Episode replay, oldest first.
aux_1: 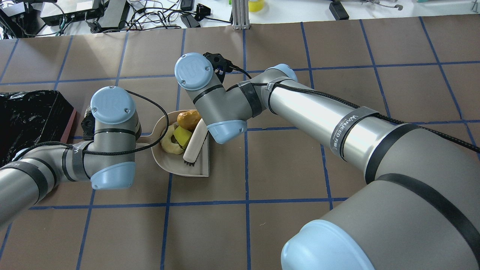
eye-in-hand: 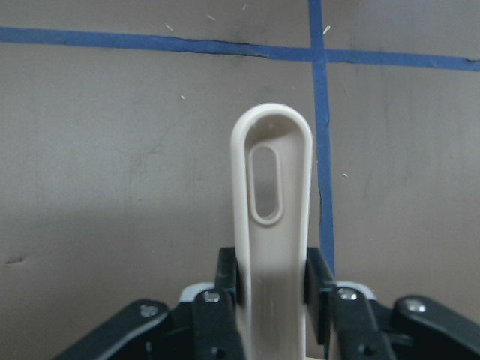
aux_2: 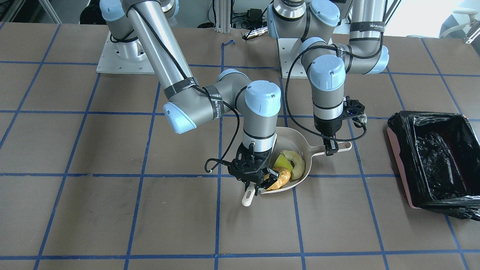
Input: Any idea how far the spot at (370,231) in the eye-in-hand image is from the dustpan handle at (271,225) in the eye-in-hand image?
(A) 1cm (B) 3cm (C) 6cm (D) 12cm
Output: (D)
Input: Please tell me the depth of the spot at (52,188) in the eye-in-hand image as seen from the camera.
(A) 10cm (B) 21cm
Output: (B)
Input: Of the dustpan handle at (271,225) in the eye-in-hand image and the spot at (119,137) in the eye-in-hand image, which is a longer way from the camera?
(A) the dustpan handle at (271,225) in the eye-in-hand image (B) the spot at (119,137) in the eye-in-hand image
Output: (B)
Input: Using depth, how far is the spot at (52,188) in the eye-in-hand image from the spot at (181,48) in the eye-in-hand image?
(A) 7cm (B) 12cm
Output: (B)
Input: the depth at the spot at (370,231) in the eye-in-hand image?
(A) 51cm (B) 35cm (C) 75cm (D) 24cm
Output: (D)
